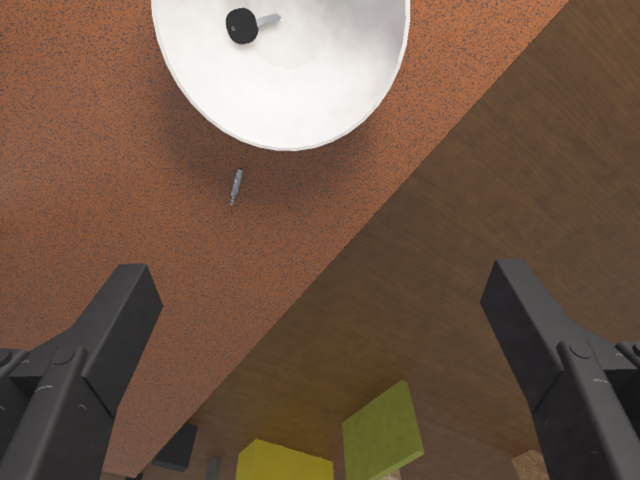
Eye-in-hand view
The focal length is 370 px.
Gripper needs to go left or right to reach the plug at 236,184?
Left
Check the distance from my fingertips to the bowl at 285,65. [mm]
Approximately 276 millimetres
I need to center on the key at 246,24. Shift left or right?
Left
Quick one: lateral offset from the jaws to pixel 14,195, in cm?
33.7 centimetres left
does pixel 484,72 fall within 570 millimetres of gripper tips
Yep
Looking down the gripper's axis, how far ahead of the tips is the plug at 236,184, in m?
Approximately 0.265 metres
